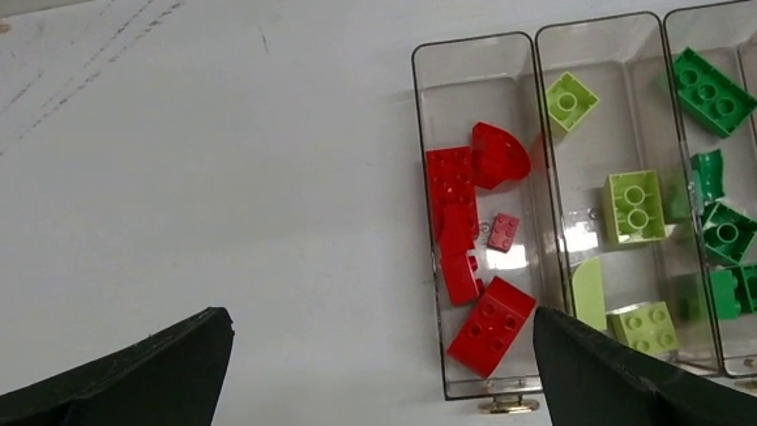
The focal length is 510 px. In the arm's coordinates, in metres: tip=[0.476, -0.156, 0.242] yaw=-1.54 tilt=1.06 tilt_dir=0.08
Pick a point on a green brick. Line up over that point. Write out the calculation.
Green brick: pixel (721, 105)
Where the gripper would land: (418, 337)
Gap right in the picture ≈ 0.217 m
Gap up in the picture ≈ 0.157 m
Picture right, in the arm's axes = (cos(yaw), sin(yaw)) = (cos(-1.54), sin(-1.54)) = (0.031, -1.000)
Picture up, in the arm's axes = (-sin(yaw), cos(yaw)) = (1.000, 0.031)
Move = gap right × picture right + gap up × picture up = 0.217 × (0.031, -1.000) + 0.157 × (1.000, 0.031) = (0.164, -0.212) m
Goal = tip + move = (0.476, -0.156) + (0.164, -0.212) = (0.640, -0.368) m
Length of the move = √(0.164² + (-0.212)²) = 0.268 m
Already lined up (within 0.02 m)? 0.268 ≥ 0.02, so no
